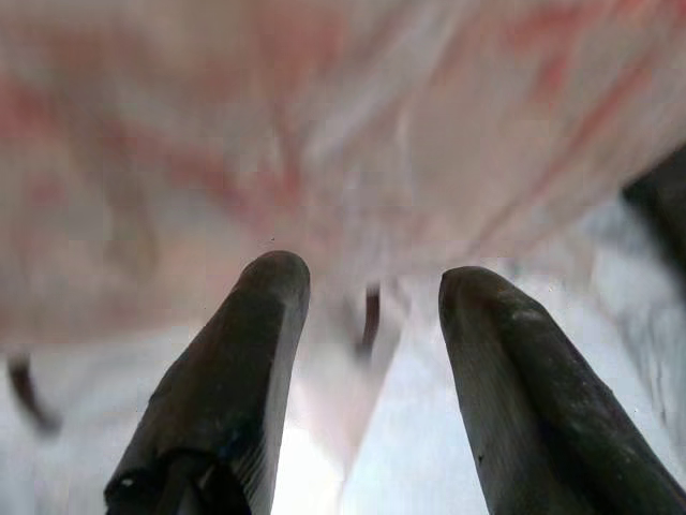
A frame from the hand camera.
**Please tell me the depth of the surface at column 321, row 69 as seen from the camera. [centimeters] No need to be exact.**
About 19 centimeters.

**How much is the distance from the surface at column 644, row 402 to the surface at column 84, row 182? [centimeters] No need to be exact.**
About 102 centimeters.

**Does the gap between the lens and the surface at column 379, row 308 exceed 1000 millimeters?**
No.

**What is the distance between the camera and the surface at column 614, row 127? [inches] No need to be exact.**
About 13 inches.

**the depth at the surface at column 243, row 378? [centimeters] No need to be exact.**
About 6 centimeters.

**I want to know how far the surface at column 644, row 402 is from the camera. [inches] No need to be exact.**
About 33 inches.

